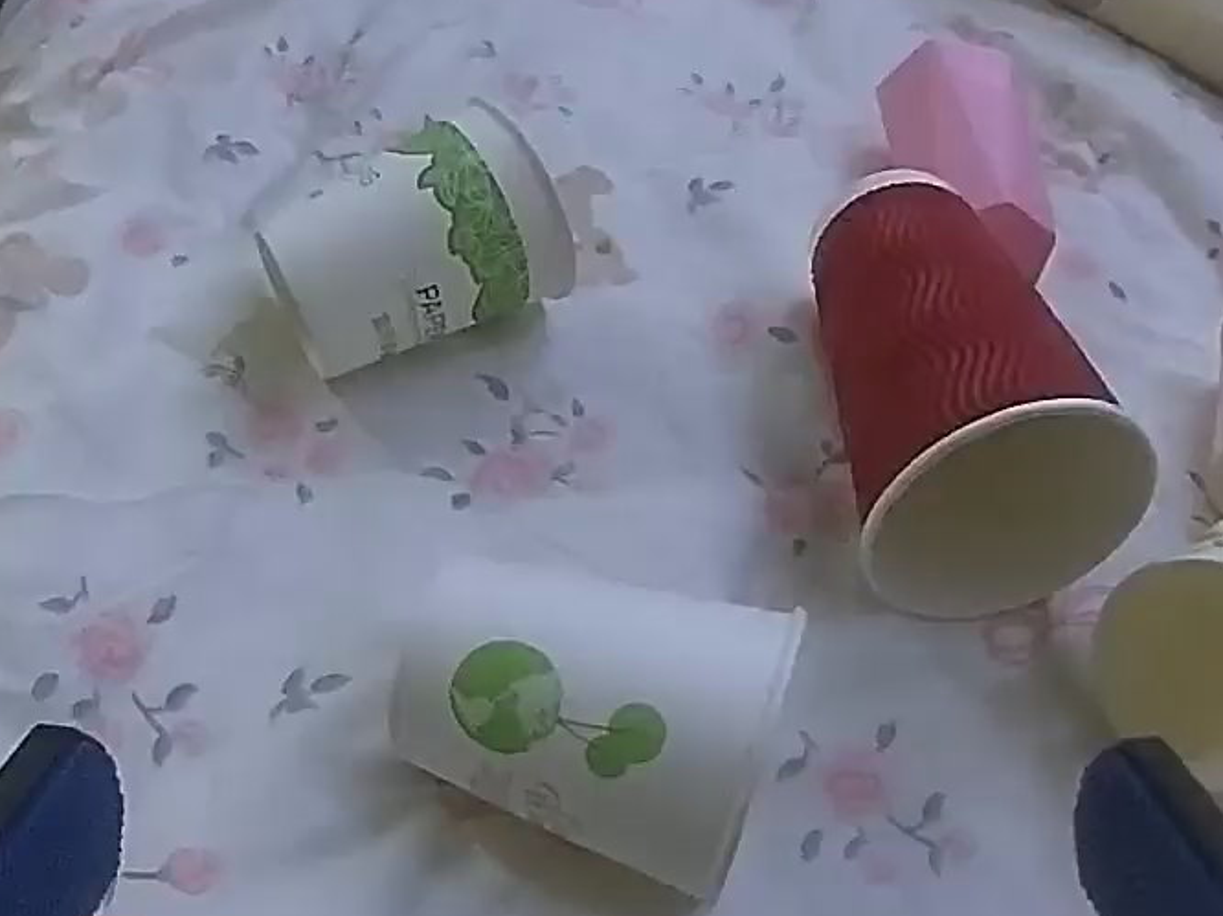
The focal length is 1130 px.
(1) To bring the camera into contact with one of the pink angular cup seen at (957, 129) or the red ribbed cup seen at (964, 404), which needs less travel?
Solution: the red ribbed cup
(2) Is the white-and-green cup seen at (414, 252) neither right of the centre nor in the exact middle of the photo?
Solution: yes
(3) Would it be accurate to say the pink angular cup seen at (957, 129) is farther from the camera than the red ribbed cup seen at (964, 404)?
Solution: yes
(4) To have a horizontal scan of the image reach the white-and-green cup seen at (414, 252) before the red ribbed cup seen at (964, 404), should it begin at the left or right edge?
Solution: left
(5) Would a gripper nudging the pink angular cup seen at (957, 129) straight to the image's closest side edge push it right or left?
Solution: right
